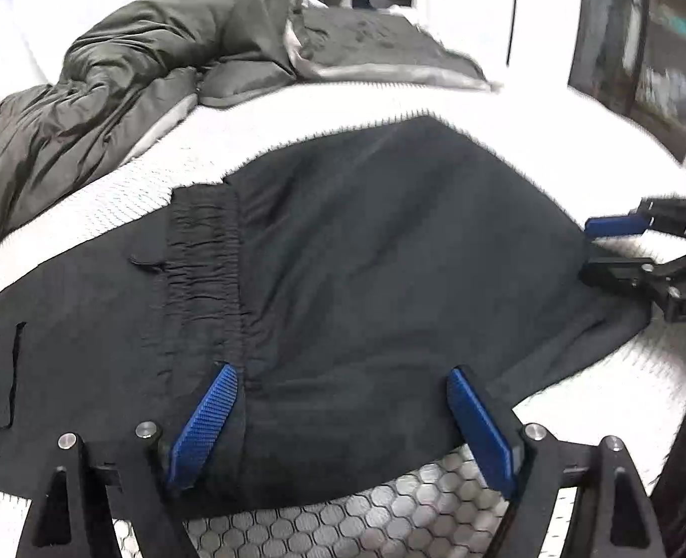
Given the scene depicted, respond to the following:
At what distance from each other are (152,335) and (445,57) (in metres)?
0.891

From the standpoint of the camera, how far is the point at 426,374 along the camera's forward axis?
14.0 centimetres

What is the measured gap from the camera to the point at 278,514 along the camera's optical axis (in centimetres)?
11.5

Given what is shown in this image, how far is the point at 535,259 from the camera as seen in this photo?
17.7 centimetres

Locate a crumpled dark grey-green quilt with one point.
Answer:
[99,99]

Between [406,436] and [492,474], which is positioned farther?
[406,436]

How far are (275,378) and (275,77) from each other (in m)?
0.670

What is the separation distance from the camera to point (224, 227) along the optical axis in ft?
0.691

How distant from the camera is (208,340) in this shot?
15.9 centimetres

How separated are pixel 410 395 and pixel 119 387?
0.559 ft

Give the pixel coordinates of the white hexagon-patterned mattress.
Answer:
(330, 555)

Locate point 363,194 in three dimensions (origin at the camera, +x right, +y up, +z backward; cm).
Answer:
(1.5, 6.0, -21.5)

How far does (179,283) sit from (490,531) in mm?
240

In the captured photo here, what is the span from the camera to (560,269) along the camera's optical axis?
0.171 m

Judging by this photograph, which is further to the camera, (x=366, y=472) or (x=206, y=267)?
(x=206, y=267)

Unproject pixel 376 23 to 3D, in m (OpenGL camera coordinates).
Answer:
(0.116, 0.884, -0.790)

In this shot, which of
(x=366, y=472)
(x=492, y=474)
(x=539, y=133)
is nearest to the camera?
(x=492, y=474)

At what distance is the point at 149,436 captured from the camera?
2.71 inches

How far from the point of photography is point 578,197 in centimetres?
31.9
